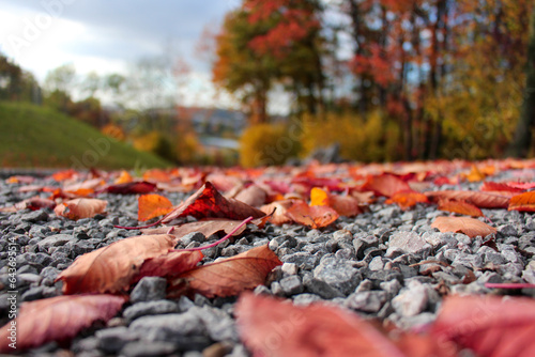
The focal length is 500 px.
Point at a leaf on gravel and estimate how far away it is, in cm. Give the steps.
Pixel: (113, 264)
Endpoints: (63, 286), (174, 237)
Size in the image = √((174 − 63)² + (286 − 237)²) = 121 px
Actual size ≈ 6.6 cm
Depth = focal length × actual size / size in the image = 500 × 6.6 / 121 = 27.3 cm
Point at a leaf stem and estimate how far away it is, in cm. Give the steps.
Pixel: (220, 239)
Endpoints: (171, 250), (251, 219)
Size in the image = √((251 − 171)² + (250 − 219)²) = 86 px
Actual size ≈ 5.8 cm
Depth = focal length × actual size / size in the image = 500 × 5.8 / 86 = 33.7 cm
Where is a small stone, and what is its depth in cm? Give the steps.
Pixel: (150, 309)
Endpoints: (123, 313), (177, 306)
Size in the image = √((177 − 123)² + (313 − 306)²) = 54 px
Actual size ≈ 2.7 cm
Depth = focal length × actual size / size in the image = 500 × 2.7 / 54 = 25.0 cm
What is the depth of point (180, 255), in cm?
28.6
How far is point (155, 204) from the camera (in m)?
0.425
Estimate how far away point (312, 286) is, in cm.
28.8
